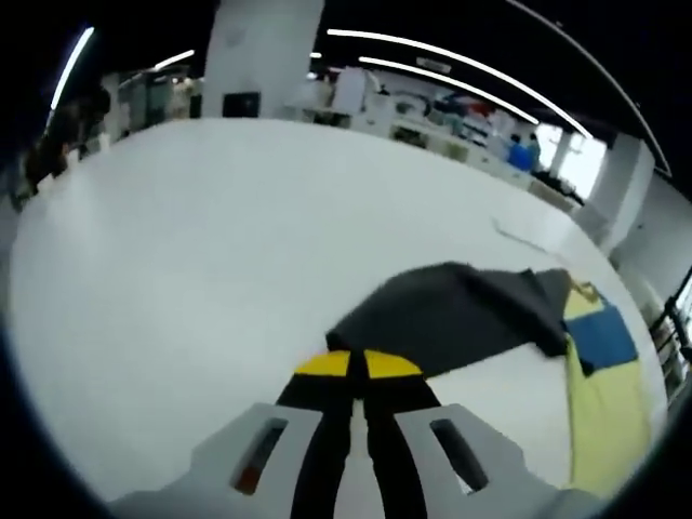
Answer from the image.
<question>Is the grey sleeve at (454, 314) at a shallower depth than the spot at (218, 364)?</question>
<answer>no</answer>
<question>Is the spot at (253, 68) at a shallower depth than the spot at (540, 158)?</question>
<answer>yes</answer>
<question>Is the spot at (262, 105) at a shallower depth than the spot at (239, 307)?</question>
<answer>no</answer>
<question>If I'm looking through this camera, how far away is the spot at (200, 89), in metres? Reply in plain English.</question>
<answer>Roughly 1.72 meters.</answer>
